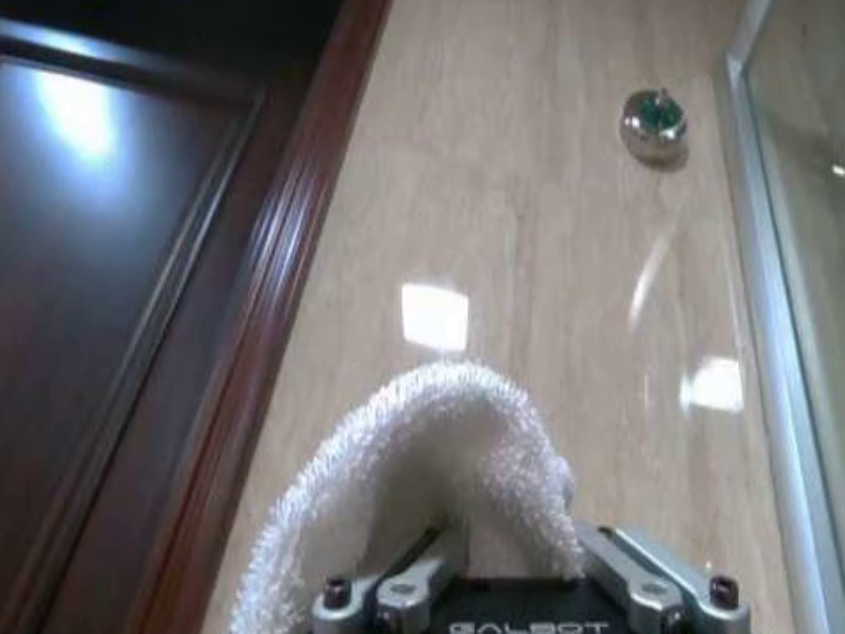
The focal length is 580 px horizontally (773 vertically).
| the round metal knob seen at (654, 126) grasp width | 94 mm |
